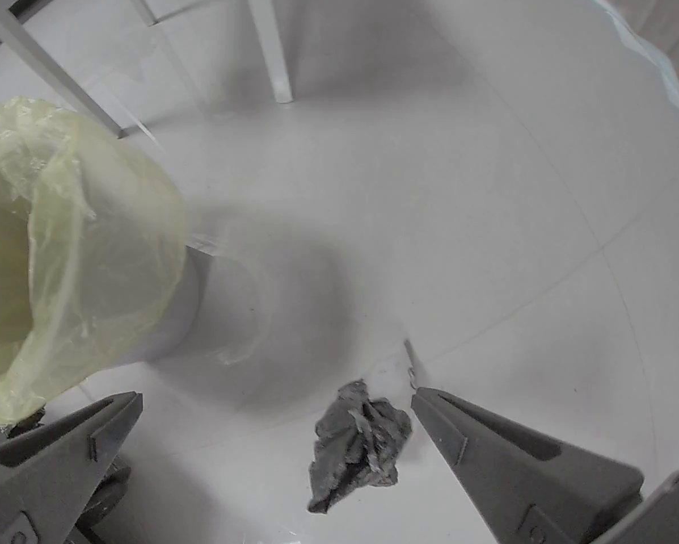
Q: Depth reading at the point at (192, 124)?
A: 41.2 centimeters
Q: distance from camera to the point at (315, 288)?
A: 36.7 centimeters
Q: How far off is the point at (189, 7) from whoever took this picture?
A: 48.5 centimeters
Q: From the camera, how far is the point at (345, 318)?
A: 36.0 centimeters
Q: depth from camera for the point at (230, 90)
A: 42.6 centimeters
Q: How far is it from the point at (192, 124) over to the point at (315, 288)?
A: 34.2 centimeters
